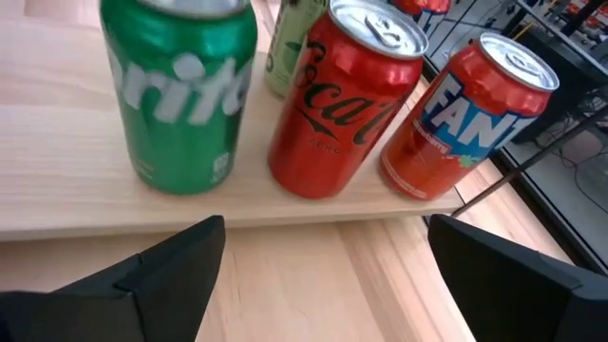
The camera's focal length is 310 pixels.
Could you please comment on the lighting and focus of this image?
The scene is brightly lit, but the image is somewhat soft and blurry.
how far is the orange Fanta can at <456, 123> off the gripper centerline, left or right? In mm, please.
right by 89
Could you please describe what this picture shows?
Several colorful soda cans stand on a pale wooden board, with the two dark fingers of a gripper reaching in from the bottom of the view.
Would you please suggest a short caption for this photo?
Soda cans before a gripper
